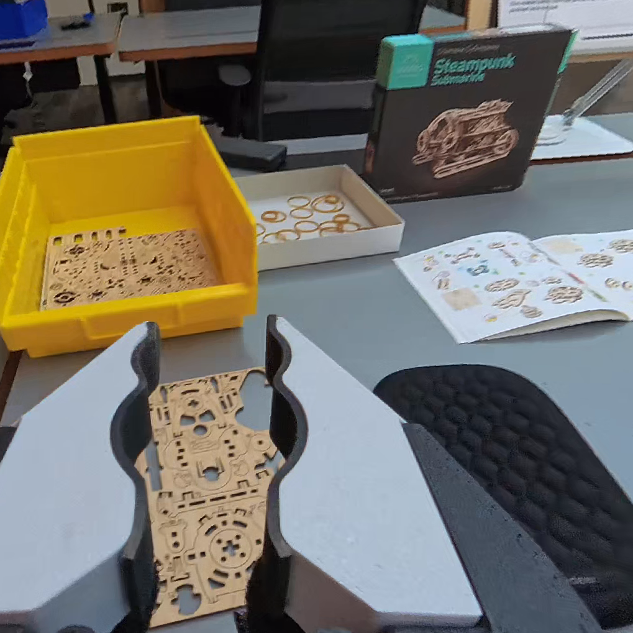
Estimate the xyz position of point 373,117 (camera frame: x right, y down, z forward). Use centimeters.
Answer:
(5.3, -22.0, 61.6)

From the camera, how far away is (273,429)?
0.360ft

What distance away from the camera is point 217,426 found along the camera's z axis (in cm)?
34.8

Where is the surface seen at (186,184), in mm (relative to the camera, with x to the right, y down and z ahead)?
(-166, -161, 616)

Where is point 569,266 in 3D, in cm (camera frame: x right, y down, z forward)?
(23.3, -4.3, 55.3)

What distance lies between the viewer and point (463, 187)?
0.680 metres

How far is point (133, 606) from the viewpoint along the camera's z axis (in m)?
0.069

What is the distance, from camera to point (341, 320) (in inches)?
18.31

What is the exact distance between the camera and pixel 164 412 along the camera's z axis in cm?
35.2

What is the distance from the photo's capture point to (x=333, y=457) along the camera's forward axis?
87mm

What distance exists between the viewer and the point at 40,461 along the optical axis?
0.076m

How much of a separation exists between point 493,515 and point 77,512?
6.3 cm

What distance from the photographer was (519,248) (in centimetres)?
55.2
